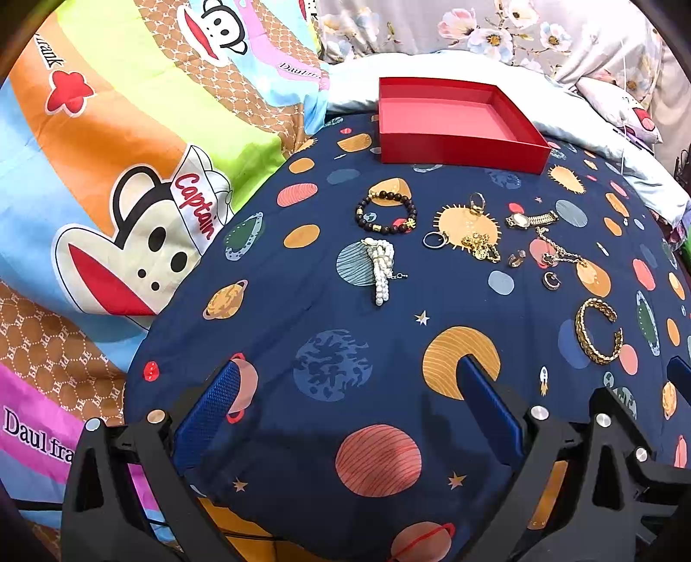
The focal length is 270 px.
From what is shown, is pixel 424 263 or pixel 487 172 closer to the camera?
pixel 424 263

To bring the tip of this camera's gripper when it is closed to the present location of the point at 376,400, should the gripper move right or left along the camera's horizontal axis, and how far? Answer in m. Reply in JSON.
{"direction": "right", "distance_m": 0.019}

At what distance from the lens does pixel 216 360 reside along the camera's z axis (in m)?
0.178

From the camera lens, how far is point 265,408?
0.155 meters

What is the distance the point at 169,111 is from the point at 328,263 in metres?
0.275

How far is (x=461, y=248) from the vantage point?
22.1 cm

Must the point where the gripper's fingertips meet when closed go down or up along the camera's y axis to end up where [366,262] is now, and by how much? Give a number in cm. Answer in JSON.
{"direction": "up", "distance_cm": 5.0}

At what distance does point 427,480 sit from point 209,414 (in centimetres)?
12.2

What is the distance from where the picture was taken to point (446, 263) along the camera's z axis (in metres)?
0.213

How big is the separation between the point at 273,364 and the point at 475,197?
26.4 cm

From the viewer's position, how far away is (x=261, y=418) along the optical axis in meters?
0.150

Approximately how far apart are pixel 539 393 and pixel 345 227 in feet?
0.719

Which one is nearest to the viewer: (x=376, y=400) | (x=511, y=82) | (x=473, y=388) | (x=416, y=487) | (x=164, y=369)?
(x=473, y=388)

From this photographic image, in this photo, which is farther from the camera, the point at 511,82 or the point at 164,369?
the point at 511,82

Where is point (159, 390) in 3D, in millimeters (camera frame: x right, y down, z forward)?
(-151, 89, 163)

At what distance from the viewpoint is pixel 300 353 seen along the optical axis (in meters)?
0.177

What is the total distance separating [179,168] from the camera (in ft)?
0.752

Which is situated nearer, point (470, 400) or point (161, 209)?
point (470, 400)

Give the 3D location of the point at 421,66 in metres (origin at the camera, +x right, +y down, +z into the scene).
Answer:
(0.292, -0.826, 0.745)

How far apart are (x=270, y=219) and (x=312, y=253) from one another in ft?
0.258

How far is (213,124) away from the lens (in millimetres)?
275

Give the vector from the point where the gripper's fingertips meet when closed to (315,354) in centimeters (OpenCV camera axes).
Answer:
(-2.0, 1.5, 4.6)

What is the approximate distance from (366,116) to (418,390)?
50.4 centimetres

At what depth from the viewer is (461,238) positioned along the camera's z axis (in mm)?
228

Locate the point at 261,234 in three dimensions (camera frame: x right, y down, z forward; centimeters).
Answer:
(-8.6, -4.7, 26.2)

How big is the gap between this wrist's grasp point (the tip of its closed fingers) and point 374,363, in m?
0.047

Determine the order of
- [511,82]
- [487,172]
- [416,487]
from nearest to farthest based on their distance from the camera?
[416,487] < [487,172] < [511,82]
